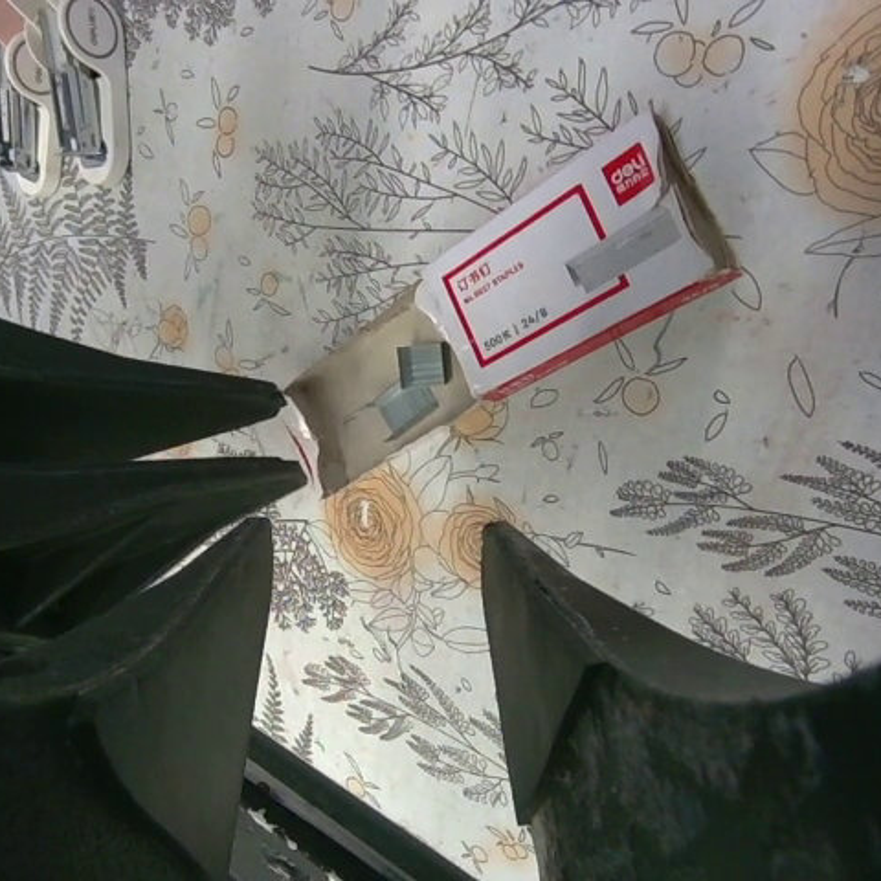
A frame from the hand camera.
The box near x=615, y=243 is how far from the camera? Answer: 0.160 metres
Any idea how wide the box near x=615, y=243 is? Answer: 0.040 metres
